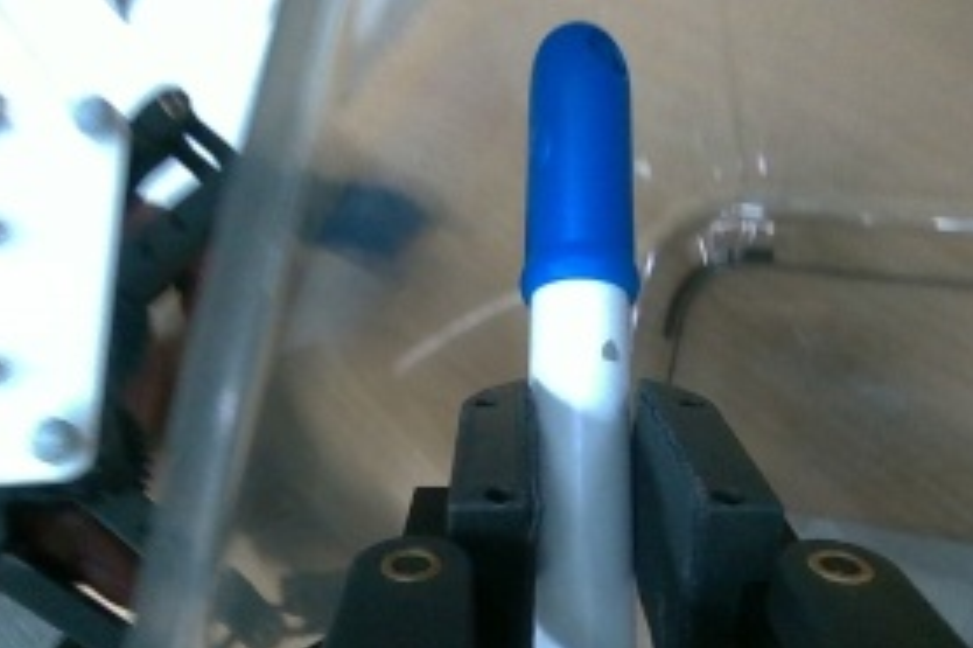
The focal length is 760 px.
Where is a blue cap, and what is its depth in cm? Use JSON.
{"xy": [582, 236], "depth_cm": 11.4}
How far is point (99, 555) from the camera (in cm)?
15.9
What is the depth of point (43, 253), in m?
0.111
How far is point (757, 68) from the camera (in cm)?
19.7
